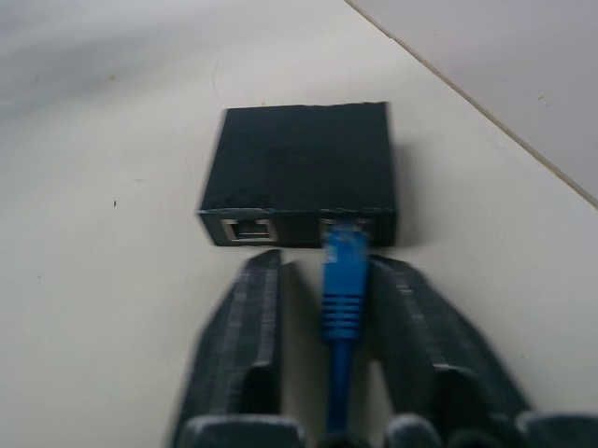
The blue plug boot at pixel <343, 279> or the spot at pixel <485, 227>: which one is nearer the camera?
the blue plug boot at pixel <343, 279>
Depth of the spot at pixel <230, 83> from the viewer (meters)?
0.164 m
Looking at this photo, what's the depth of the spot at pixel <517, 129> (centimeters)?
13.1 cm
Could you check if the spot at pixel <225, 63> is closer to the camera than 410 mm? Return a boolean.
true
